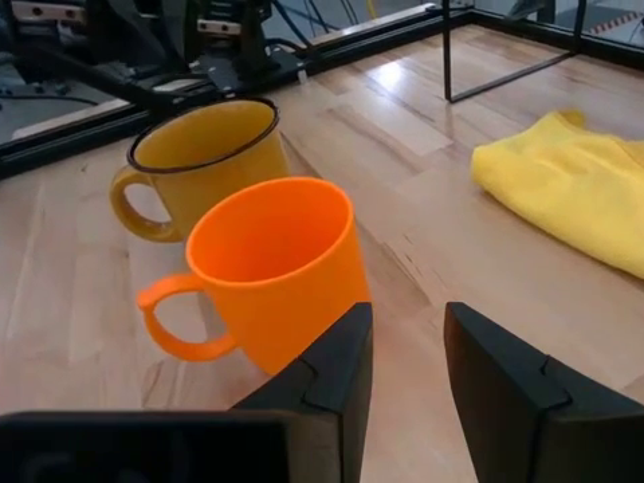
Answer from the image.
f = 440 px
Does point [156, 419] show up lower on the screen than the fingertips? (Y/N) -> Y.
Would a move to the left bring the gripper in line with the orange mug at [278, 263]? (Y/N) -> Y
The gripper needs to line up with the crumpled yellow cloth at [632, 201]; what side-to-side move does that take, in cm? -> Should be 15.7 cm right.
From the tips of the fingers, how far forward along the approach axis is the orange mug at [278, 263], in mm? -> 153 mm forward.
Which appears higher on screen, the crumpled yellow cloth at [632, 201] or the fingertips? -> In the image, the crumpled yellow cloth at [632, 201] appears higher than the fingertips.
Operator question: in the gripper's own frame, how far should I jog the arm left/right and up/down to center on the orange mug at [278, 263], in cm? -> Move the gripper 7.0 cm left and 5.1 cm down.
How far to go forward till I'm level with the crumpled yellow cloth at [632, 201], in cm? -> Roughly 17.9 cm ahead of the tips.
